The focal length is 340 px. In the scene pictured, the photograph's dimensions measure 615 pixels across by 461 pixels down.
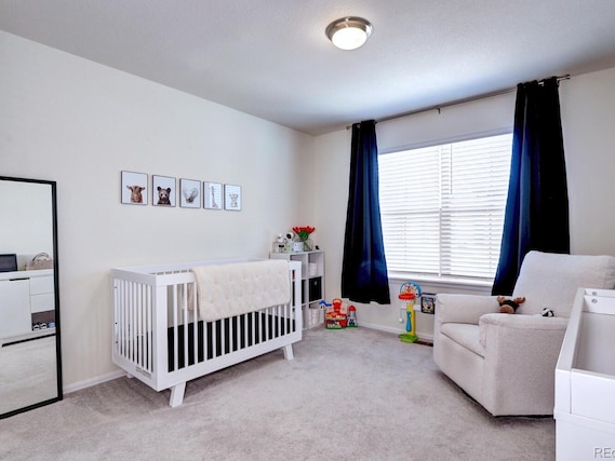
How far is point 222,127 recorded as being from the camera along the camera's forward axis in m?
3.26

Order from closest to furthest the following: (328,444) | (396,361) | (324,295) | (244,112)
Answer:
(328,444) → (396,361) → (244,112) → (324,295)

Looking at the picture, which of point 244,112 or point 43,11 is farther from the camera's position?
point 244,112

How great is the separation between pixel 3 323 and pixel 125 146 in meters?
1.39

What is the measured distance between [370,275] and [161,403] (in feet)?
7.40

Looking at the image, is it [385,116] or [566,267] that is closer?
[566,267]

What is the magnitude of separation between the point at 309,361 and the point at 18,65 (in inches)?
112

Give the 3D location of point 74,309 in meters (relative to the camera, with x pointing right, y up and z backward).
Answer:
(-1.60, -0.54, -2.34)

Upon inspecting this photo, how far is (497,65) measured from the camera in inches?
95.2

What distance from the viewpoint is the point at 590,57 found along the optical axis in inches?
90.0

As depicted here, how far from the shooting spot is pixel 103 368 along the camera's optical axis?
249 centimetres

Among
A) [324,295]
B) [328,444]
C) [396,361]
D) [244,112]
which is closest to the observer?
[328,444]

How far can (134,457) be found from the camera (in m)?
1.61

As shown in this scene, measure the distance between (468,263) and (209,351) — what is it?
7.87 feet

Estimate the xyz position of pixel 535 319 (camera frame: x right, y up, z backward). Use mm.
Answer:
(1249, -485, -1802)

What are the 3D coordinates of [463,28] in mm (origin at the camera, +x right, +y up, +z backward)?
(931, 1207, -1981)

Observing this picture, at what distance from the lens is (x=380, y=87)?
112 inches

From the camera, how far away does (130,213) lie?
104 inches

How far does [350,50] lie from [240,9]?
0.77 metres

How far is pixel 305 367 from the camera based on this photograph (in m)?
2.65

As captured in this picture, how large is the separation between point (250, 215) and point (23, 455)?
239cm

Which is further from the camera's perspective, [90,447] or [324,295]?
[324,295]

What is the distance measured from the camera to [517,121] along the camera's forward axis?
2745 millimetres
